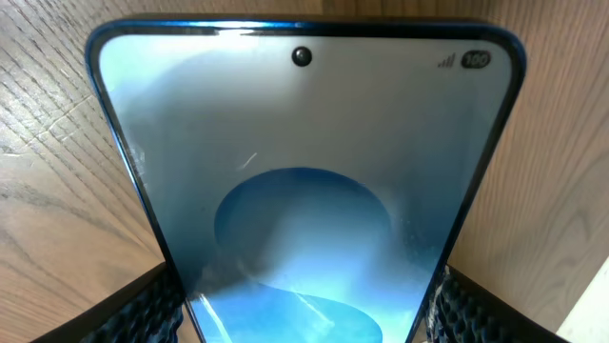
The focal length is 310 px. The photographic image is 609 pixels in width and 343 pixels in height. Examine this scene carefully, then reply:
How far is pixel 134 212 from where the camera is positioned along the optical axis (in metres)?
0.219

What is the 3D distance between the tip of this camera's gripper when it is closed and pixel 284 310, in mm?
10

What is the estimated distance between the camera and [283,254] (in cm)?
8.1

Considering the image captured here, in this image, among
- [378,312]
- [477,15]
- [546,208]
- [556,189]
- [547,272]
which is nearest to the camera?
[378,312]

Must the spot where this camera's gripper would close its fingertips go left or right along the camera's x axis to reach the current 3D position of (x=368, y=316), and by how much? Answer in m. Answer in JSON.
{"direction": "right", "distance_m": 0.019}

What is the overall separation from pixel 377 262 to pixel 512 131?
23.5 centimetres

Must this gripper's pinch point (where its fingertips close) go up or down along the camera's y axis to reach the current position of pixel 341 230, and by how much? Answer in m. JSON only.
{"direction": "up", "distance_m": 0.019}

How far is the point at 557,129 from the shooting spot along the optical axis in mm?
263

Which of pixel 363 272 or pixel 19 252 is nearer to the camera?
pixel 363 272

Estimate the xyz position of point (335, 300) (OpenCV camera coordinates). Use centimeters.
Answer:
(0.8, 3.6, 8.7)

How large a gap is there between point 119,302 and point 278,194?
45mm

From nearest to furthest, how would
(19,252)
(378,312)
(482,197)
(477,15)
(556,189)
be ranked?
1. (378,312)
2. (477,15)
3. (19,252)
4. (482,197)
5. (556,189)

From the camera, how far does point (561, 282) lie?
1.738ft

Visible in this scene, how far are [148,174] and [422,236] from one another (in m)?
0.067

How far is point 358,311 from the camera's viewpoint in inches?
3.51

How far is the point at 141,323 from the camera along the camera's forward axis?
0.080 meters

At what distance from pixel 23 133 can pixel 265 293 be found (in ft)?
0.566

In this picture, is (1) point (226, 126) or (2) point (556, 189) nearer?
(1) point (226, 126)

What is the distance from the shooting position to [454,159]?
0.068m

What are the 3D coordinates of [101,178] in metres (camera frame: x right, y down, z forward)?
(-0.131, 0.004, 0.195)

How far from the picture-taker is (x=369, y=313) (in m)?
0.090

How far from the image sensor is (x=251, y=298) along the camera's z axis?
8.8 cm

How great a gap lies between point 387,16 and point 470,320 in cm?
15.5

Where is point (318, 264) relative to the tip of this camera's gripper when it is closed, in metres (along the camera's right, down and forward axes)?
(0.004, -0.009, -0.014)

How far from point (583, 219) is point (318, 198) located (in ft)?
1.554

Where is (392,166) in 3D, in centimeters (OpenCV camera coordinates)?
(1.9, -0.1, 6.9)

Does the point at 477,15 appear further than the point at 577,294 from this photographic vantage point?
No
